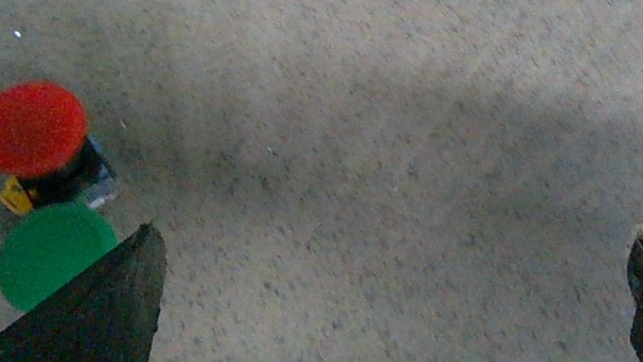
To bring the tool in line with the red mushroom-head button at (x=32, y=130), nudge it left.
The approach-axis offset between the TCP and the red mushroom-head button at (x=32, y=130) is 8 cm.
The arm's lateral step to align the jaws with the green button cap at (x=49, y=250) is 10 cm to the left.
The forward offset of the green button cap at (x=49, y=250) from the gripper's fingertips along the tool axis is 6 cm.
